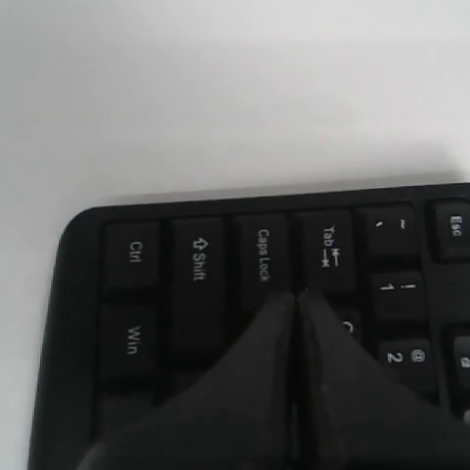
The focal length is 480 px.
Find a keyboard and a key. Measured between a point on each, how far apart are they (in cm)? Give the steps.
Keyboard: pixel (160, 284), depth: about 13.9 cm
Key: pixel (131, 244), depth: about 14.2 cm
Gap across the image: about 1.5 cm
Depth gap = 14.2 - 13.9 = 0.3 cm
Straight-line distance = sqrt(gap across the image^2 + depth gap^2) = sqrt(1.5^2 + 0.3^2) = 1.5 cm
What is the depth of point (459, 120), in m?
0.176
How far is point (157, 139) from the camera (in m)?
0.169
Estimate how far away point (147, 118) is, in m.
0.171
